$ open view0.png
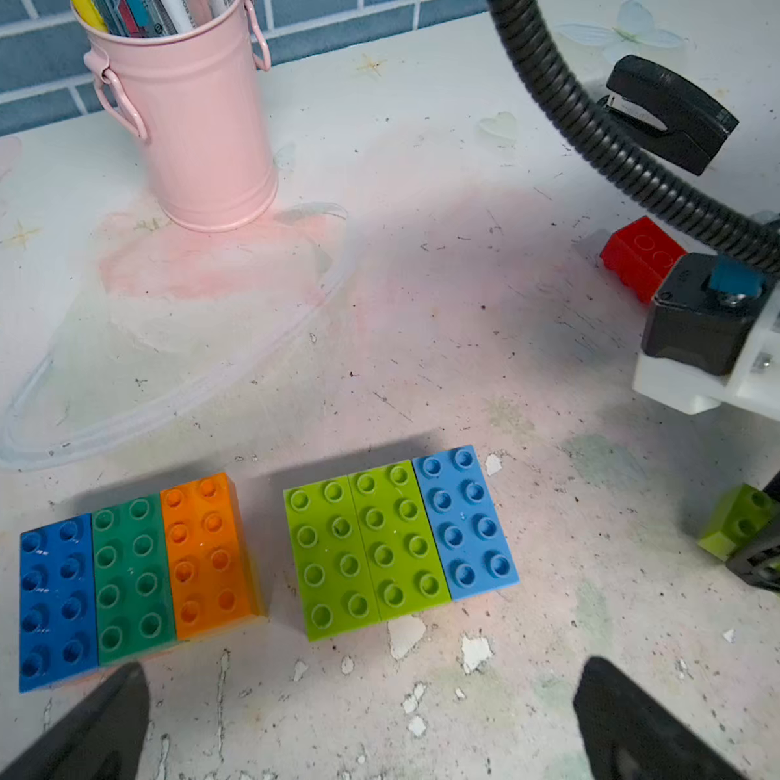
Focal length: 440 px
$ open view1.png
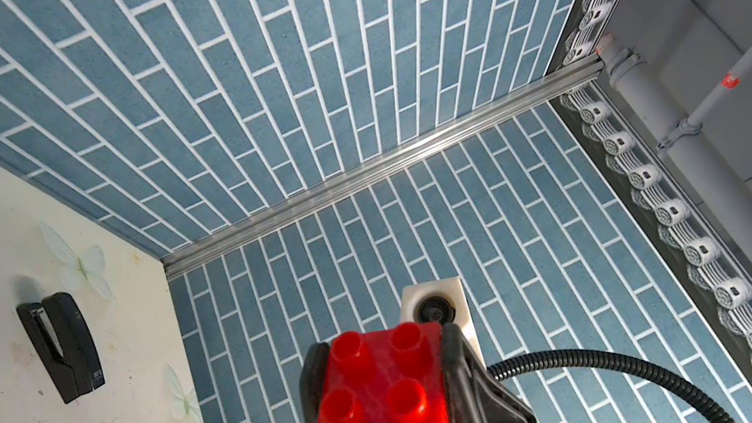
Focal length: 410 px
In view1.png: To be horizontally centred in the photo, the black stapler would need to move right.
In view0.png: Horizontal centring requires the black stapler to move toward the left.
